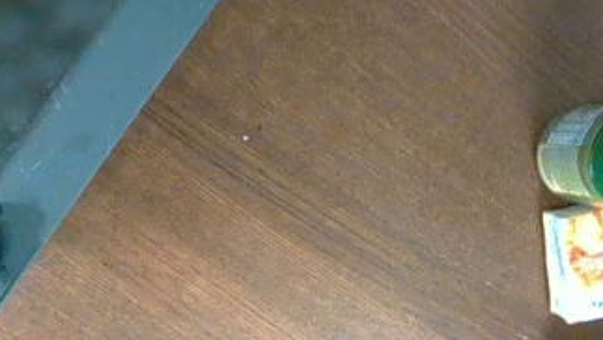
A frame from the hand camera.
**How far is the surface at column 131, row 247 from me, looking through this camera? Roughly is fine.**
40 centimetres

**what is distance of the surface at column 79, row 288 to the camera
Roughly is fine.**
39 centimetres

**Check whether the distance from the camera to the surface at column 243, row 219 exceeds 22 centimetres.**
Yes

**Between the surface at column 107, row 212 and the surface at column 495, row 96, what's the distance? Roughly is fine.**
28 centimetres

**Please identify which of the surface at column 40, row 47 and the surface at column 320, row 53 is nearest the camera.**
The surface at column 40, row 47

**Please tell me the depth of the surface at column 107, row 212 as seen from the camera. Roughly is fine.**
39 centimetres

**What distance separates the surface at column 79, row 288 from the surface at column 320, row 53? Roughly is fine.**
23 centimetres

